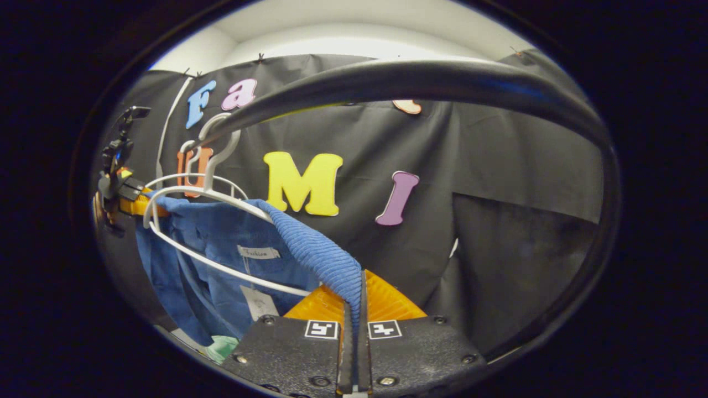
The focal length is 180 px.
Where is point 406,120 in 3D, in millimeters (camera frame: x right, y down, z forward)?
(226, -409, 671)

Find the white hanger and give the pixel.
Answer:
(204, 193)

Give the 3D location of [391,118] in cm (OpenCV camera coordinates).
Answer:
(15.5, -40.9, 66.2)

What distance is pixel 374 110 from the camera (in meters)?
0.656

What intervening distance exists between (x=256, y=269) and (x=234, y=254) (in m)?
0.035

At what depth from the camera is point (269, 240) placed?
16.4cm

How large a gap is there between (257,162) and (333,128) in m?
0.367

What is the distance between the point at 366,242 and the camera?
78.7 cm

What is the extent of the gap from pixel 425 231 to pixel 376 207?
27.0cm

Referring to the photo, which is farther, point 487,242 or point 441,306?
point 441,306

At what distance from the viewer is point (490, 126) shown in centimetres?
46.2

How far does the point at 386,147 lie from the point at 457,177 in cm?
35.8

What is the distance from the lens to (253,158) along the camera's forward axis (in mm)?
652

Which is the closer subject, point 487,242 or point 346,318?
point 346,318

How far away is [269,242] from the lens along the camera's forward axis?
0.165 metres

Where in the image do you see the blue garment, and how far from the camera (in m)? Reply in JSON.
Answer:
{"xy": [310, 249], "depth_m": 0.117}

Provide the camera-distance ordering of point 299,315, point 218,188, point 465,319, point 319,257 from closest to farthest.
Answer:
point 299,315 → point 319,257 → point 465,319 → point 218,188

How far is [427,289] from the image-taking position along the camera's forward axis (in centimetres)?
80.0

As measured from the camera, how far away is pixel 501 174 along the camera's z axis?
1.422 feet
